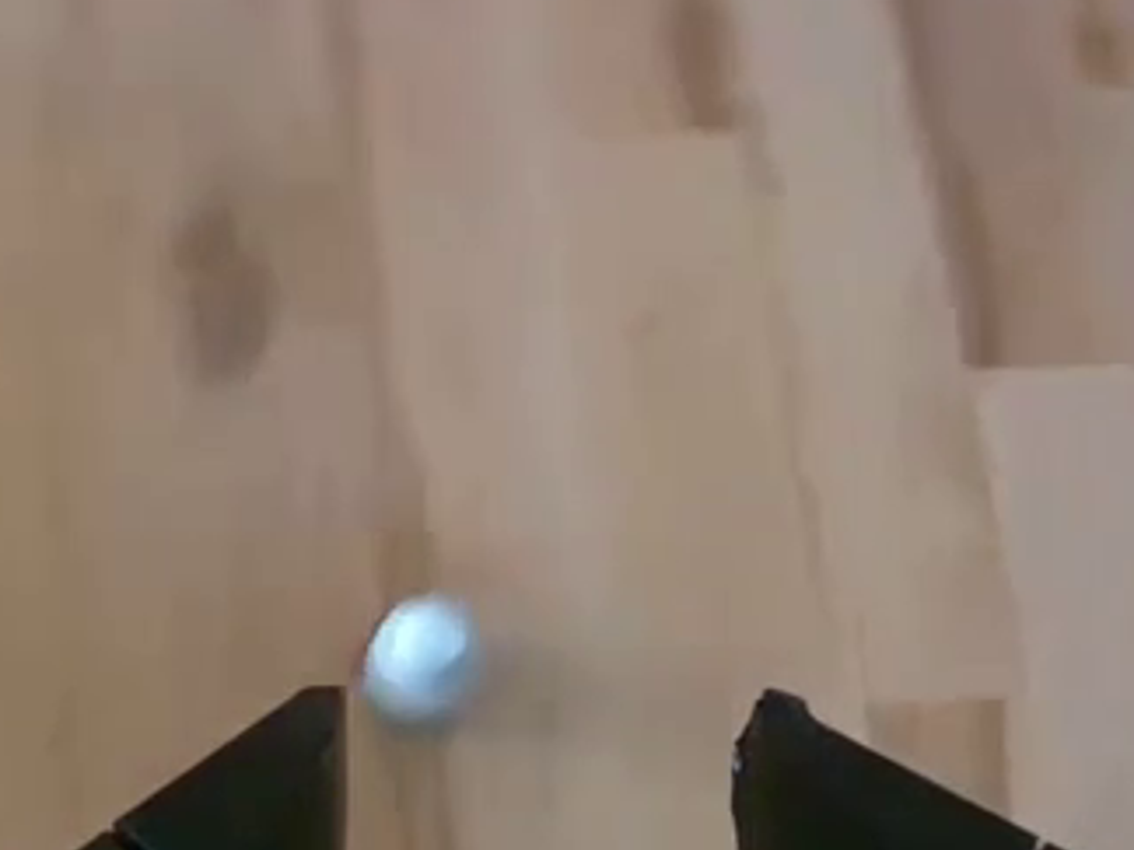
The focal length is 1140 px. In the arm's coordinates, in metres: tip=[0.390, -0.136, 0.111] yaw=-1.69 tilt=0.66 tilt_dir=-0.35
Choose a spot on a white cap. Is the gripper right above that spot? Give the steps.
White cap: at (421, 655)
Going straight down, the gripper lands at: (409, 828)
Offset right in the image ~ -0.005 m
Offset up in the image ~ 0.024 m
Image right, in the arm's axes = (cos(yaw), sin(yaw)) = (cos(-1.69), sin(-1.69)) = (-0.119, -0.993)
Image up, in the arm's axes = (-sin(yaw), cos(yaw)) = (0.993, -0.119)
Move = offset right * image right + offset up * image up = -0.005 * (-0.119, -0.993) + 0.024 * (0.993, -0.119) = (0.024, 0.002) m
Target = tip + move = (0.390, -0.136) + (0.024, 0.002) = (0.414, -0.134) m
Distance to move = sqrt(0.024**2 + 0.002**2) = 0.024 m
Lined up (within 0.02 m)? 0.024 >= 0.02, so no
